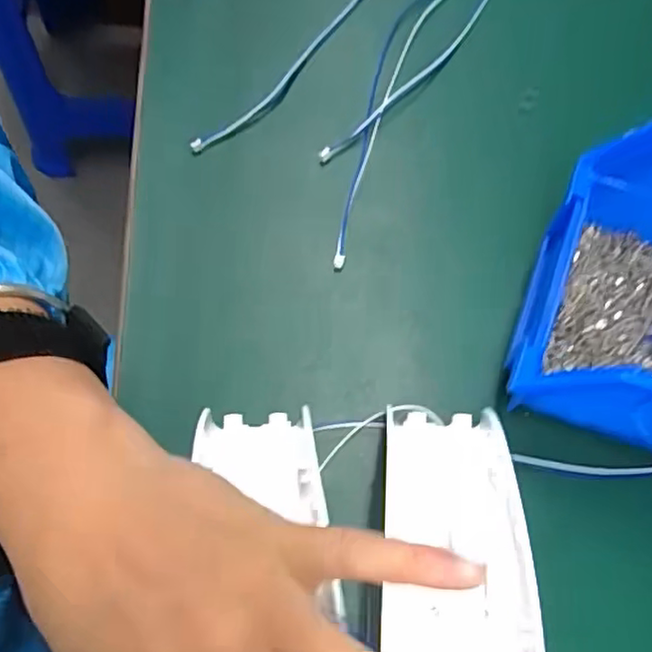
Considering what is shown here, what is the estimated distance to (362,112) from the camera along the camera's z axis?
32.4 centimetres

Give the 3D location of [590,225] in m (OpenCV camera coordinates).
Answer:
(0.114, -0.037, 0.286)

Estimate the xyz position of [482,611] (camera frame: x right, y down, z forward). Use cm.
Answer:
(5.3, 9.9, 20.1)

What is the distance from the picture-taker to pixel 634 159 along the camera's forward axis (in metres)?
0.26

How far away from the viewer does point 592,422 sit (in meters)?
0.25

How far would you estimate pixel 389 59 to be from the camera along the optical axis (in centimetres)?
33.9

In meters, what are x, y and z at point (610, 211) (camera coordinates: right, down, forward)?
(0.119, -0.042, 0.280)

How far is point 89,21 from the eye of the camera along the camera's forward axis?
1.24 metres

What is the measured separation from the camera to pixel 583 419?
249 mm

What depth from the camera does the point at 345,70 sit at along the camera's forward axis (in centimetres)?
34.3

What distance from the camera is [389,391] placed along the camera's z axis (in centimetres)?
26.5

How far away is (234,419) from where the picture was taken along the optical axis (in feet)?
0.81
